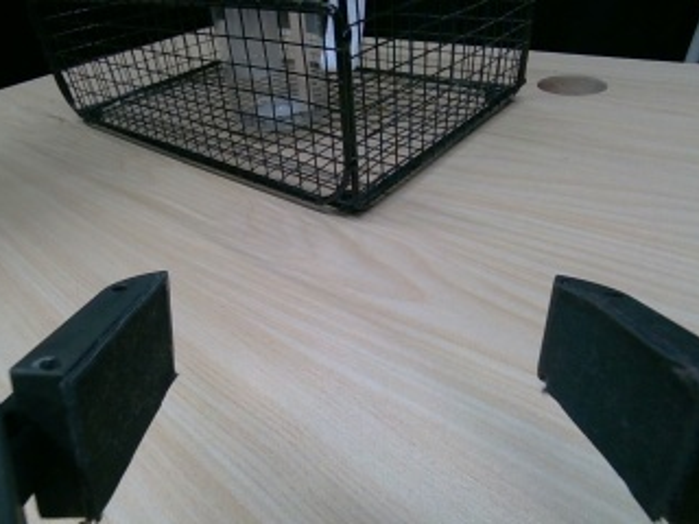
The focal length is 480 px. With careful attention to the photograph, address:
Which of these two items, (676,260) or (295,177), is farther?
(295,177)

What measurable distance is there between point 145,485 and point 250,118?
0.939ft

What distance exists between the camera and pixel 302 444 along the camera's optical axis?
0.149m

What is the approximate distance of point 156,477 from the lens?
142 mm

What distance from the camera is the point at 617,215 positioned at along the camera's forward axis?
23.9 cm

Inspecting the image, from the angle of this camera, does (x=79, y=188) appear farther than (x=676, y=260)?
Yes

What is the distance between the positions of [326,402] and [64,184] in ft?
0.859

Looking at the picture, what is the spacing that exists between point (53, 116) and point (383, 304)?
1.342 feet

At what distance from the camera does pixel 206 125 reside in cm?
37.1

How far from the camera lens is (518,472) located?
139 mm

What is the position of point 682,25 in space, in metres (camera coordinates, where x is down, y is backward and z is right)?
(-0.750, -1.586, 1.048)

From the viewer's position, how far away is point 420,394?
0.163m

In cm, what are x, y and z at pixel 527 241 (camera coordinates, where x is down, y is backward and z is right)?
(-1.0, -22.7, 8.2)

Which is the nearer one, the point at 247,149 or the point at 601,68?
the point at 247,149

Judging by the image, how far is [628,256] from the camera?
21.3cm

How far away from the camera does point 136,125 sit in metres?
0.385

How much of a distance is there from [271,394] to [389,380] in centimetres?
4.2
